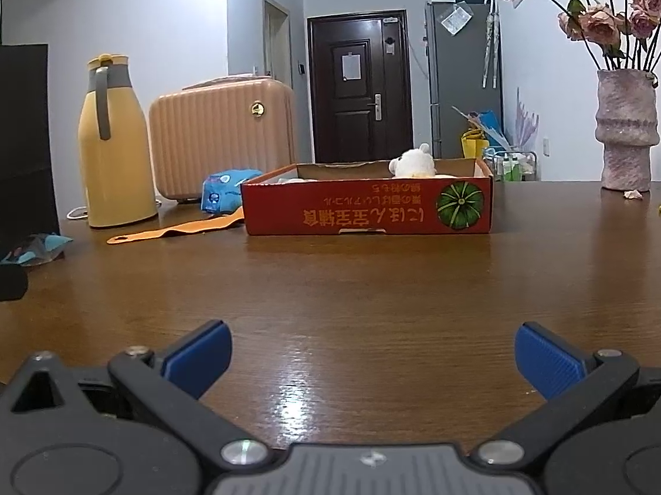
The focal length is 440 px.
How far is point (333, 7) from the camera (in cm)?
469.2
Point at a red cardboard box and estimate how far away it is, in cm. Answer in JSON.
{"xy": [368, 204], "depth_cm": 53.9}
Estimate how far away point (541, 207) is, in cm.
65.3
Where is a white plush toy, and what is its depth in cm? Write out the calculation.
Position in the image: (413, 163)
Endpoints: (390, 171), (432, 159)
Size in pixels = sqrt((432 - 390)^2 + (171 - 159)^2) = 44 px
Physical size: about 6.3 cm
Distance = focal length * physical size / size in pixels = 440 * 6.3 / 44 = 63.0 cm
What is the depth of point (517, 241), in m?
0.493
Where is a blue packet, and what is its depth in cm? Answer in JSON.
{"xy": [224, 188], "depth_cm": 73.1}
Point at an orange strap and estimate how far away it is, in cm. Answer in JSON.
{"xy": [180, 229], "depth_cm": 61.9}
